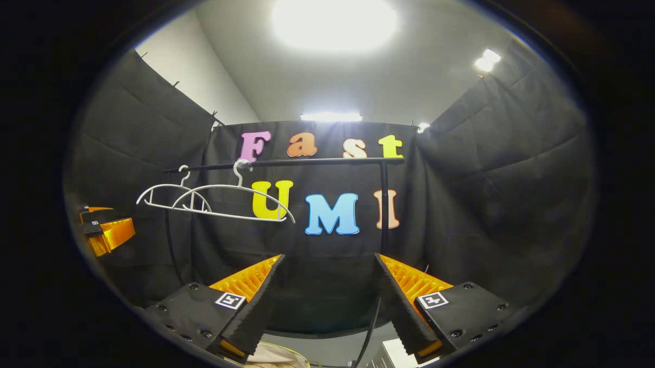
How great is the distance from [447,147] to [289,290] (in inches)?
54.52

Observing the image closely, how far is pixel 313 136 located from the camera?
128.5 centimetres

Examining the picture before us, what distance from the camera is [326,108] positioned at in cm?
267.3

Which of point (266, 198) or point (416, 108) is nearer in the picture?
point (266, 198)

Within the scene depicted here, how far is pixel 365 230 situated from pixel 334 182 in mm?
412

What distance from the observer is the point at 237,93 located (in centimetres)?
218.1

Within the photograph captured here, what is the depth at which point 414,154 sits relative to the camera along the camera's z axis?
118.6 cm

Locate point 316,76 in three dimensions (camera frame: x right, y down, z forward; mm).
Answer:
(-167, -1703, 1981)

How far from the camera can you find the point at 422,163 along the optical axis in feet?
3.698

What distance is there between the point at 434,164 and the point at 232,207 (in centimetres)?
140.2

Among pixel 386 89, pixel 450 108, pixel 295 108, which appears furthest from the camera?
pixel 295 108

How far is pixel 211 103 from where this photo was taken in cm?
164.5

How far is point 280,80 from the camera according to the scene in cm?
205.5

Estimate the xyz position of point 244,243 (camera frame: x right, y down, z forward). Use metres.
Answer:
(-0.514, 0.420, 0.927)

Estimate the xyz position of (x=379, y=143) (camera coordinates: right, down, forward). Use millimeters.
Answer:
(394, -350, 1243)

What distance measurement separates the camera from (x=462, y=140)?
27.25 inches

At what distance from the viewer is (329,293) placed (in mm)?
879

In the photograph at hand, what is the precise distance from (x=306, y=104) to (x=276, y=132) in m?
1.645

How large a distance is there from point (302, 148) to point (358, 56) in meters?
1.635

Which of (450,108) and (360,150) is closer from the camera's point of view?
(450,108)

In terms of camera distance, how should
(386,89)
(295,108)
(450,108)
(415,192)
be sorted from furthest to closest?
(295,108)
(386,89)
(415,192)
(450,108)

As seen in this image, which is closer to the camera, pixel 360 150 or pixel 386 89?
pixel 360 150

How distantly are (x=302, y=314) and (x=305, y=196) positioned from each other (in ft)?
2.984
